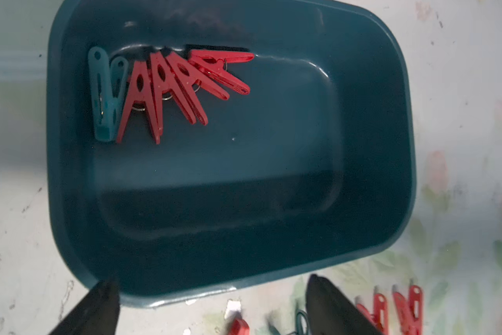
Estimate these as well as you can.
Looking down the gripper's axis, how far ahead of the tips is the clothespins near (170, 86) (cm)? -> 12.5 centimetres.
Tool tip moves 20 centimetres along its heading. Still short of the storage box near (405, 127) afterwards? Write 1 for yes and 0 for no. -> 0
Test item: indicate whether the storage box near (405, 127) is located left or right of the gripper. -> Right.
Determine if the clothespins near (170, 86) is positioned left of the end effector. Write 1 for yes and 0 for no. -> 1
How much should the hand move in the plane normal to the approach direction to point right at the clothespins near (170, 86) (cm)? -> 3.2 centimetres to the left; 2.7 centimetres up.
